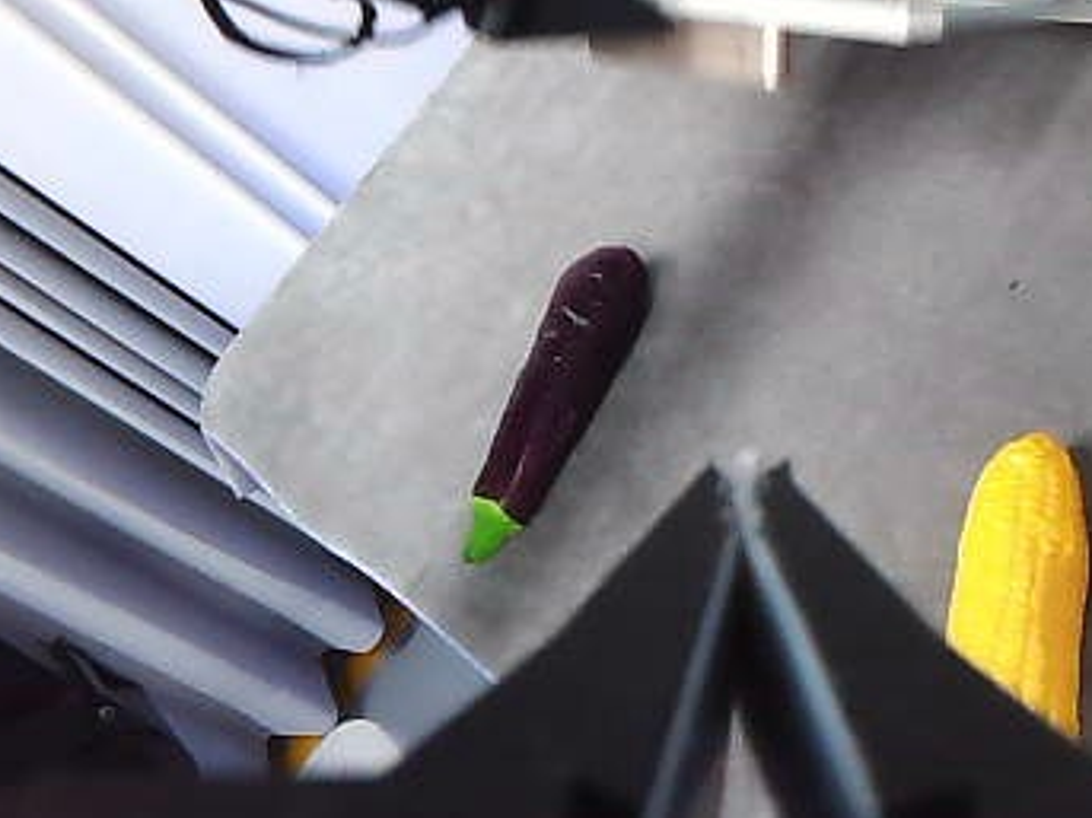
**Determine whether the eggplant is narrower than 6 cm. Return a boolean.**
true

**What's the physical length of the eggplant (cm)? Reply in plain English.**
The length of the eggplant is about 16.7 cm.

